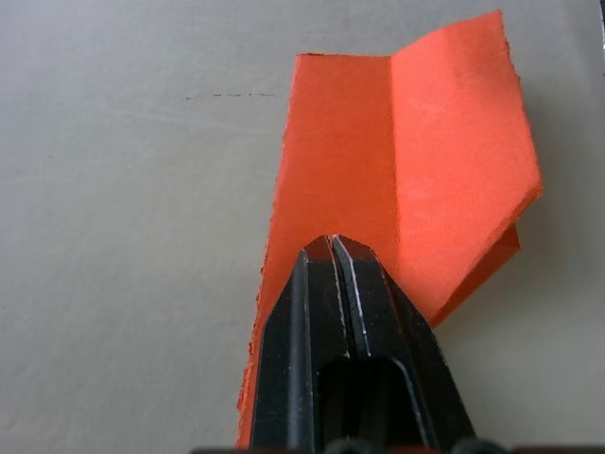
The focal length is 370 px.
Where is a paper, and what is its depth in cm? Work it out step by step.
Pixel: (408, 153)
Edge pixels: (273, 213), (512, 253)
Span in the image = sqrt((512 - 273)^2 + (253 - 213)^2) = 242 px
Real span: about 6.7 cm
Depth = focal length * real span / span in the image = 370 * 6.7 / 242 = 10.2 cm
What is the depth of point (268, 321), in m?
0.068
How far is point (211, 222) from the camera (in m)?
0.110
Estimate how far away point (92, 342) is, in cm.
9.5
